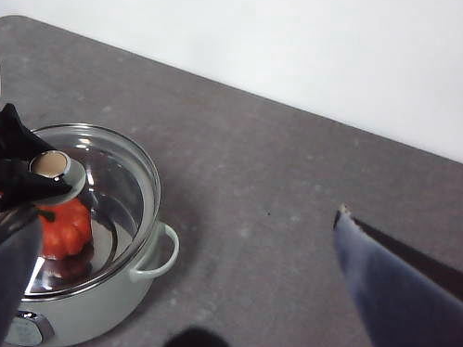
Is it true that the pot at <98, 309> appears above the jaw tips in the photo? No
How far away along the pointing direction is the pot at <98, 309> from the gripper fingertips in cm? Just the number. 23.8
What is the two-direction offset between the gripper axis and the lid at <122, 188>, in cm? 9.0 to the left; 19.3 down
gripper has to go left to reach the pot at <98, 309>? Yes
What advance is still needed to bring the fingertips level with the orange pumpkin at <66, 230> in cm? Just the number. 30.2
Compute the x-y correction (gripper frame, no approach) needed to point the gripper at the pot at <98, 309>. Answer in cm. 9.6 to the left; 25.8 down
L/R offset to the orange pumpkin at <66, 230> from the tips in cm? 14.2 to the left
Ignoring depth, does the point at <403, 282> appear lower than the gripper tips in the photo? Yes
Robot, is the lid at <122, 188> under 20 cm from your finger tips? No
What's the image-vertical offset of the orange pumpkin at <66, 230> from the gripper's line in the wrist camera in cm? 20.2 down
